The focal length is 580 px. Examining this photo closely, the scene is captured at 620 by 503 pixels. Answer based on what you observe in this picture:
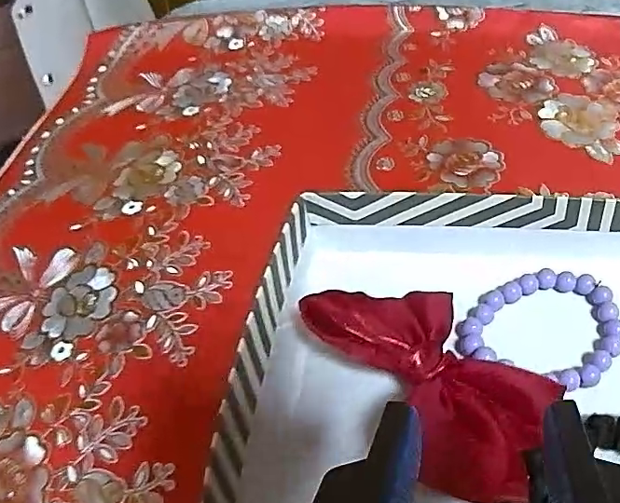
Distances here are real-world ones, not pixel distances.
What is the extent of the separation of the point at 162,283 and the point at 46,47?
737 mm

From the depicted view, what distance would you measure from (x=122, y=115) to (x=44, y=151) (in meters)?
0.07

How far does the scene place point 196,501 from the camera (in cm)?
20.8

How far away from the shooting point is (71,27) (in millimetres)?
801

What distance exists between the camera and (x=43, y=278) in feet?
1.04

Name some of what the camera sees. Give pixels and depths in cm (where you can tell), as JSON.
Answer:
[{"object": "purple bead bracelet", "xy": [543, 324]}, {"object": "red bow", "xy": [455, 380], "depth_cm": 19.8}]

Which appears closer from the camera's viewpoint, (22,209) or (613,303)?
(613,303)

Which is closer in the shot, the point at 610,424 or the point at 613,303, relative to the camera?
the point at 610,424

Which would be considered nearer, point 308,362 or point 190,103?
point 308,362

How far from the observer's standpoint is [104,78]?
1.615 feet

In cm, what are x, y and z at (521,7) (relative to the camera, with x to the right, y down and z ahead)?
(18.4, -23.1, 47.4)

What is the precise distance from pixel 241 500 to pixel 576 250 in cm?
18.1

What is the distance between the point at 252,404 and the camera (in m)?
0.21

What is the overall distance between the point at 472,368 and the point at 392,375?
0.123 ft

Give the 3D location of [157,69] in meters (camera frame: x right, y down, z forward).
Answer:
(-0.143, -0.157, 0.480)

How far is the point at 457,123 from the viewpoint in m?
0.35

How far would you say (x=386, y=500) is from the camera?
8.9cm

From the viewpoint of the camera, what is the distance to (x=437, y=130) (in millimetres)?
343
